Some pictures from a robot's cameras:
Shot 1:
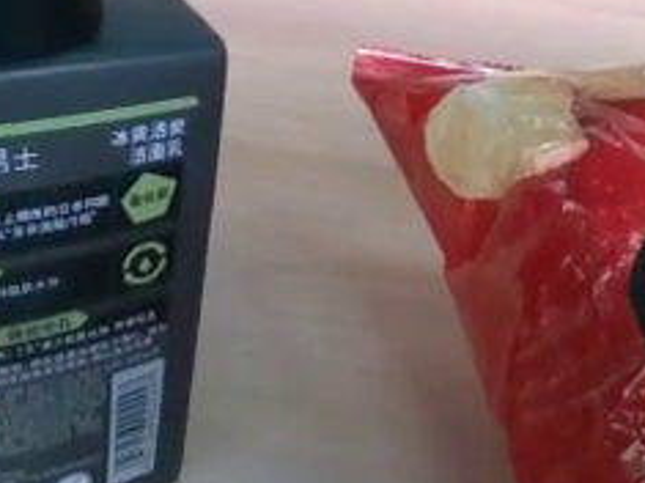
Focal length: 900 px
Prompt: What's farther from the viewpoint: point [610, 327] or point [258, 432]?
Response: Point [258, 432].

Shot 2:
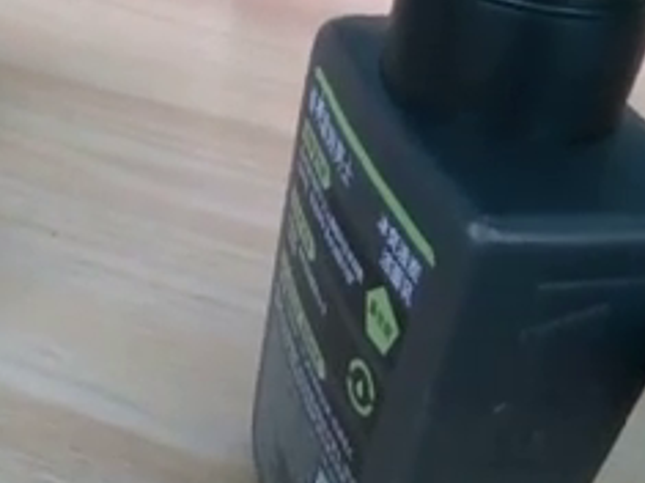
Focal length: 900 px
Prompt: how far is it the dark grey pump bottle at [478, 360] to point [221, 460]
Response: 10.0 cm.

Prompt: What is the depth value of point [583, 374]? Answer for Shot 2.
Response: 11.3 cm.

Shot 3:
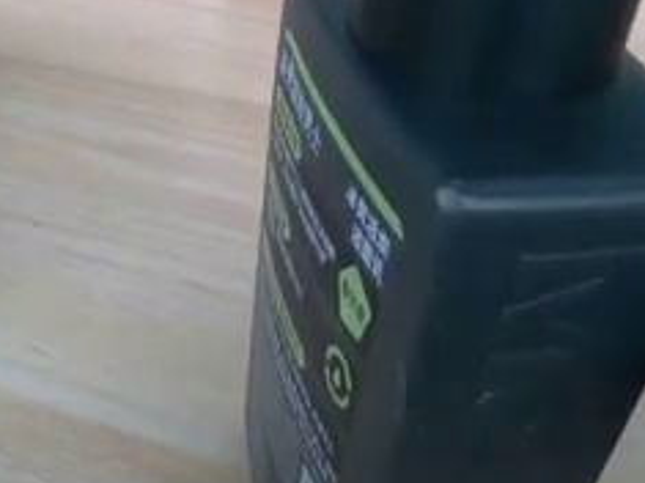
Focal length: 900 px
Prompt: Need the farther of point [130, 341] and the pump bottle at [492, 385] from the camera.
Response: Point [130, 341].

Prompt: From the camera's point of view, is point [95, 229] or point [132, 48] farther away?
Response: Point [132, 48].

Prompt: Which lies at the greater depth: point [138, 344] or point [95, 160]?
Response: Point [95, 160].

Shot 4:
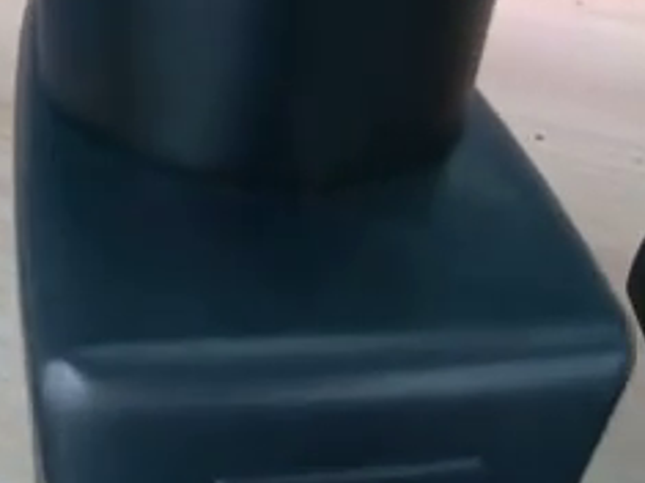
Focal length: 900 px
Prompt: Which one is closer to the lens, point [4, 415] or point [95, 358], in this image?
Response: Point [95, 358].

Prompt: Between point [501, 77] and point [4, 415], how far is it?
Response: 19.1 cm.

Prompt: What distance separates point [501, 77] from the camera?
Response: 29.4 cm.

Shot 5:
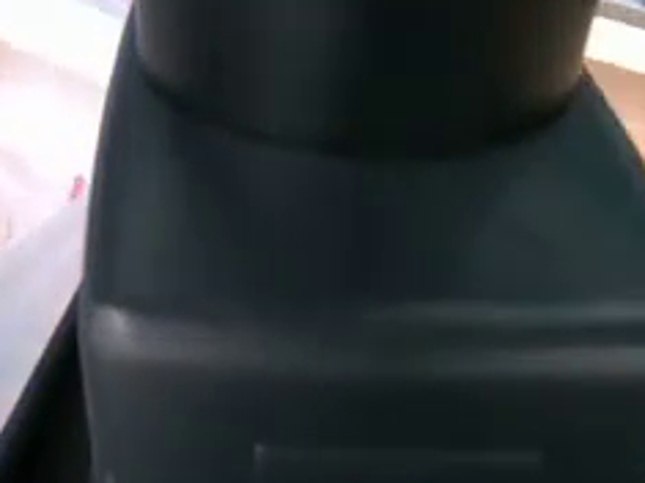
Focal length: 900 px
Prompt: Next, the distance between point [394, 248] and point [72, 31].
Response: 23.4 cm.

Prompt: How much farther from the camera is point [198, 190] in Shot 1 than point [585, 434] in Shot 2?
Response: 2.0 cm.

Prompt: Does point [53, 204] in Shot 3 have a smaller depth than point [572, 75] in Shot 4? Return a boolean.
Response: True

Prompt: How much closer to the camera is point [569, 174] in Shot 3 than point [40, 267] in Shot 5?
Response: 13.6 cm.

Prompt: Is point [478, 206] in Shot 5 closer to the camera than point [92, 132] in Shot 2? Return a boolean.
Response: True

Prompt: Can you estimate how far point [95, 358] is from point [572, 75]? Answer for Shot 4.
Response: 26.3 cm.

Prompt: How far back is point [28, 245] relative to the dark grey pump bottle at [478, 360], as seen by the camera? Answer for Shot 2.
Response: 13.4 cm.

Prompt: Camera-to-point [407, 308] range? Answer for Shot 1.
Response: 24.2 cm.

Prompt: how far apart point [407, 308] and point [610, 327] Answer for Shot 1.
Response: 8.7 cm.

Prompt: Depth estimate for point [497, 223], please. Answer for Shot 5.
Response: 6.0 cm.

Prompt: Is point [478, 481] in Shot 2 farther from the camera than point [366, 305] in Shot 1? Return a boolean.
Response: False

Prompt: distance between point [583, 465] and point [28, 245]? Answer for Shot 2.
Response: 16.7 cm.

